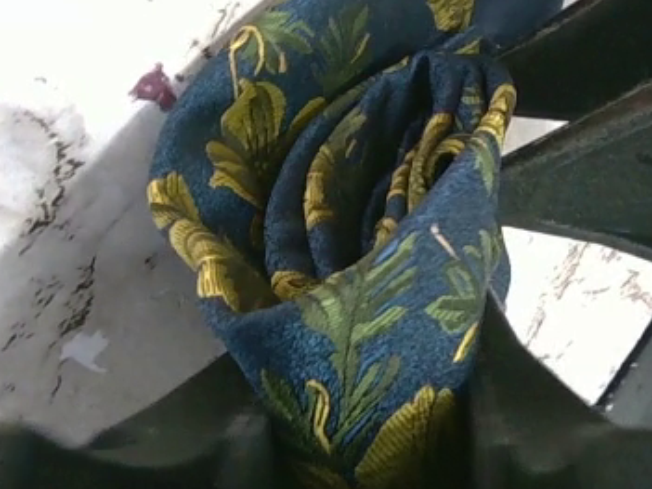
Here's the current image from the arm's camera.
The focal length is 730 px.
[request] Which one's nearer, the surface at (x=104, y=439) or the surface at (x=617, y=132)?
[reply] the surface at (x=104, y=439)
[request] Quick check: how far is the surface at (x=628, y=348) from the surface at (x=138, y=356), in meters?
[reply] 0.24 m
[request] how far between the surface at (x=405, y=171) and the surface at (x=158, y=356)
Give it in meters.
[reply] 0.06 m
[request] Tell me the distance between the surface at (x=104, y=439) and the surface at (x=617, y=132). Give it in meters.
[reply] 0.10 m
[request] Could you estimate how far the surface at (x=221, y=447) is from the camera, in meters?
[reply] 0.07 m
[request] Along the viewing direction, how far away is the surface at (x=405, y=171), in meters?
[reply] 0.12 m
